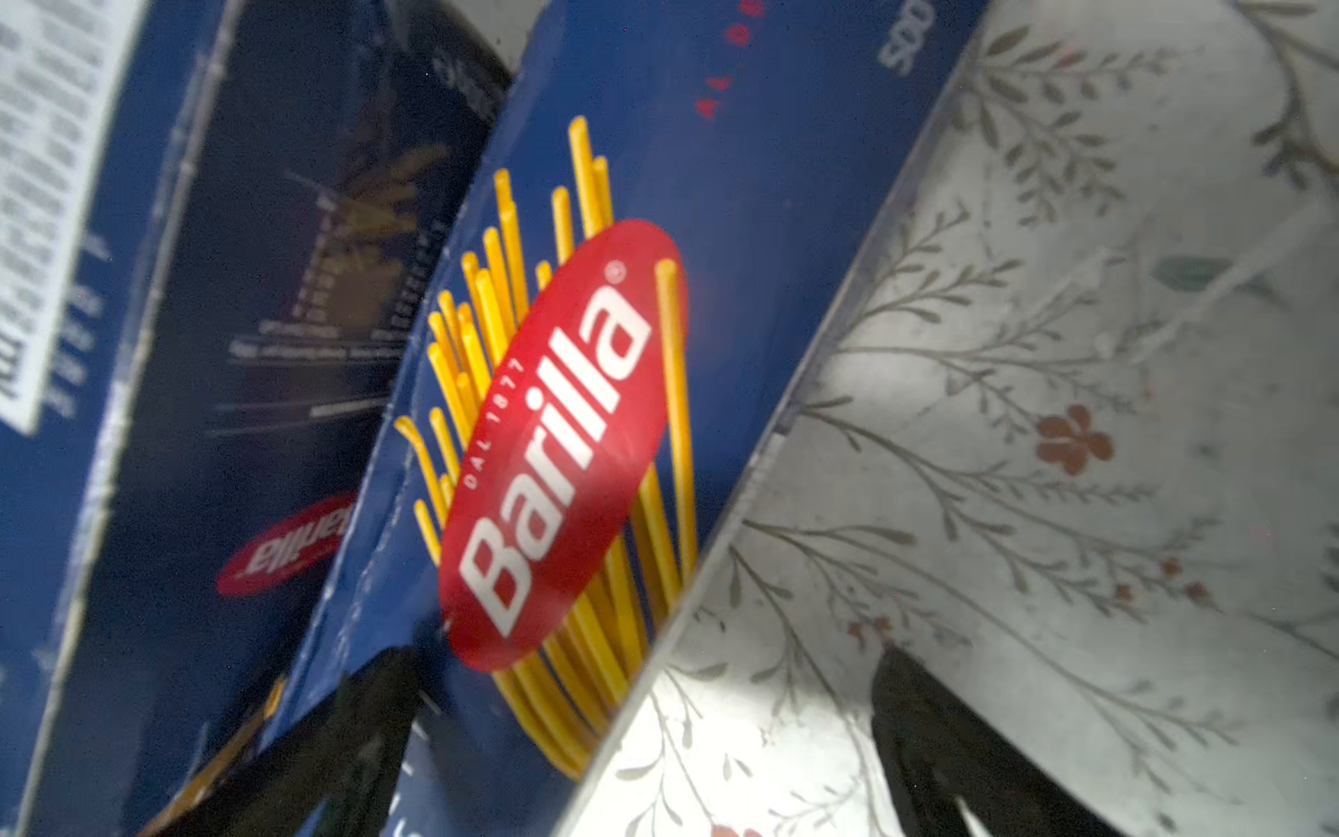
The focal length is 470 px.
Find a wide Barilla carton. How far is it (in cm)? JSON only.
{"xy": [704, 134], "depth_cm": 7.3}
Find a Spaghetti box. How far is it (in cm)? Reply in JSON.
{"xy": [239, 152], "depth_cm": 5.6}
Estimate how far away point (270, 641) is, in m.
0.098
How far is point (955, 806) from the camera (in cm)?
7.9
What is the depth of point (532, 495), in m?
0.081
